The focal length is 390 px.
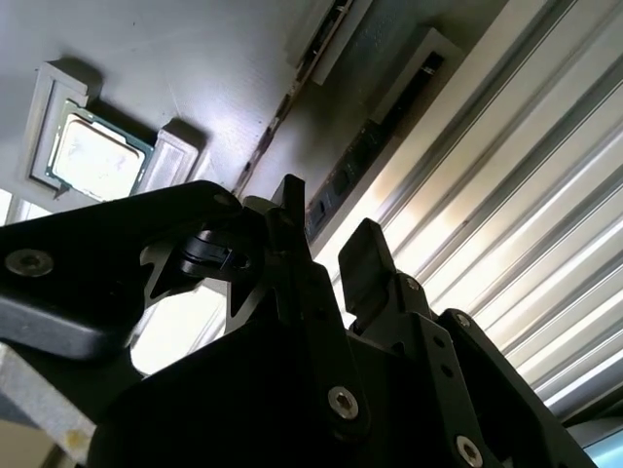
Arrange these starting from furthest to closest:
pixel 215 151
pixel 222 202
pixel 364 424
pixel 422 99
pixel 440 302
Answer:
1. pixel 440 302
2. pixel 215 151
3. pixel 422 99
4. pixel 222 202
5. pixel 364 424

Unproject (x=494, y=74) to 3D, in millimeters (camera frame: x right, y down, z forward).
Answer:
(77, -66, 159)

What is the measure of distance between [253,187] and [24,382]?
5.05 inches

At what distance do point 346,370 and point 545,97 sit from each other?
0.512 feet

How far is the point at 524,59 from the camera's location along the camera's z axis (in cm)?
15.6

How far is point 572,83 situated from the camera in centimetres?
16.0

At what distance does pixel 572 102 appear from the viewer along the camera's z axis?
0.164 metres

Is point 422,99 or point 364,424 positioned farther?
point 422,99

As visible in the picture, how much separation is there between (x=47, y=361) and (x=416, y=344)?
0.237ft

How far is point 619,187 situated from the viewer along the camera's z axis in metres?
0.182

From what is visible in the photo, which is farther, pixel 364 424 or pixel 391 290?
pixel 391 290

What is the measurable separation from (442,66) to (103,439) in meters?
0.136

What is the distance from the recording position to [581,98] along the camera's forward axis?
16.3 centimetres

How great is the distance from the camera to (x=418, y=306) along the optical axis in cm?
11.0

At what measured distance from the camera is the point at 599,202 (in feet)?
0.610

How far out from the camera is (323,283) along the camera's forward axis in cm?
9.2

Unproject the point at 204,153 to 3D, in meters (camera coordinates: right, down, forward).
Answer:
(-0.047, -0.035, 0.171)

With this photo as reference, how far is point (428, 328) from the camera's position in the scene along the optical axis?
3.71 inches

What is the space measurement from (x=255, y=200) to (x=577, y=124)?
14.7 centimetres

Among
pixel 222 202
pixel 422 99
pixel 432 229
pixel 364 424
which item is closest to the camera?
pixel 364 424

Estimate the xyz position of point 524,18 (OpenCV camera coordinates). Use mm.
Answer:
(83, -84, 148)

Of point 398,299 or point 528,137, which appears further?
point 528,137
